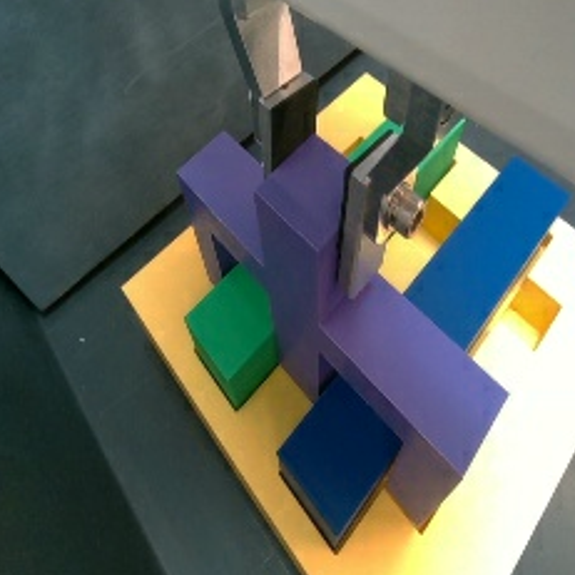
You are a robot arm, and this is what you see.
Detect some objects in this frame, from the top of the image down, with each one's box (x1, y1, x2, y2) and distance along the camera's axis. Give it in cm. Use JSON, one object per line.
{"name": "green block", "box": [348, 119, 465, 199], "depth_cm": 24.7}
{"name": "blue block", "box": [406, 159, 568, 348], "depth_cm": 20.4}
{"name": "green block", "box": [184, 266, 279, 408], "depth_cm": 19.4}
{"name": "blue block", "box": [279, 378, 401, 550], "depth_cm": 16.6}

